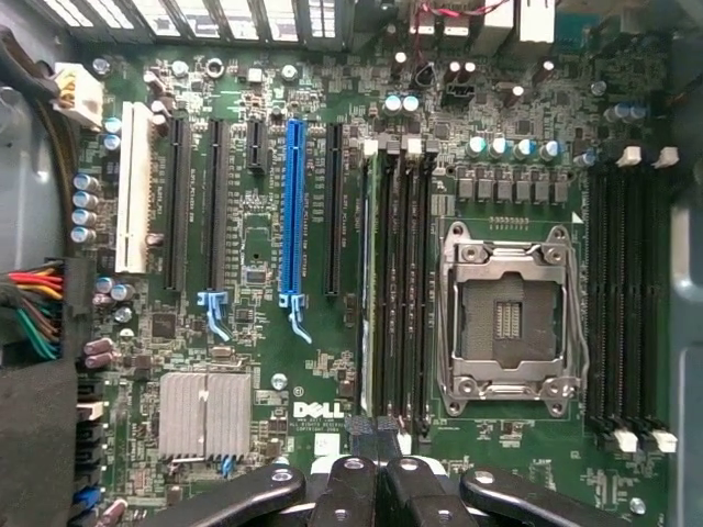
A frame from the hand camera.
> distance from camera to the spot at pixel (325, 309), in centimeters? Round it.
Looks like 23 cm.
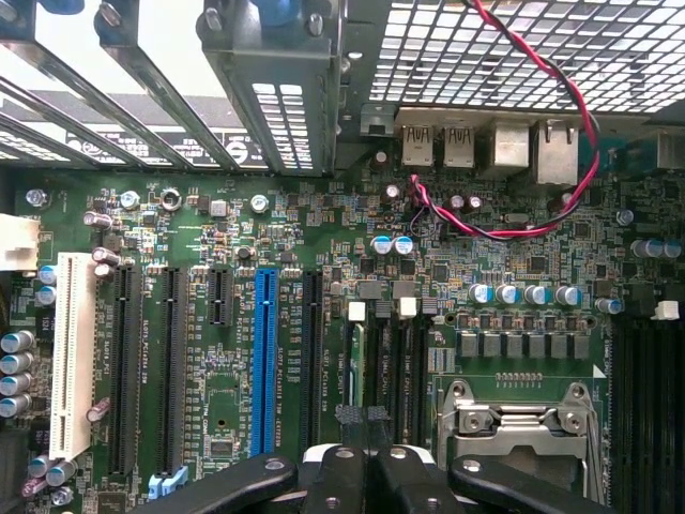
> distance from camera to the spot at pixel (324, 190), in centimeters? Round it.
Looks like 19 cm.
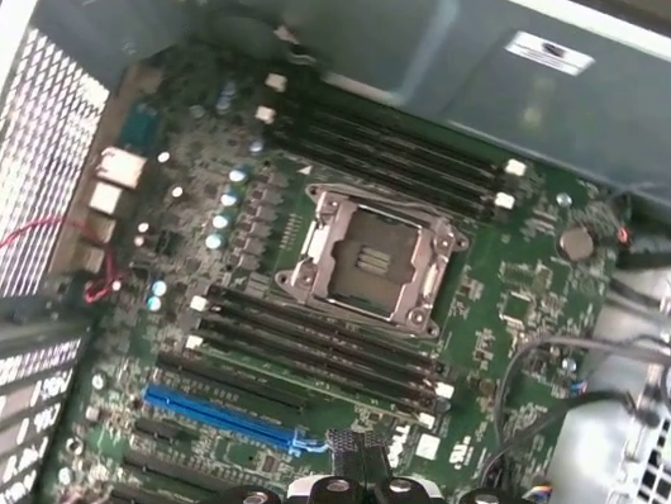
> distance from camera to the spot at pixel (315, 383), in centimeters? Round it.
Looks like 28 cm.
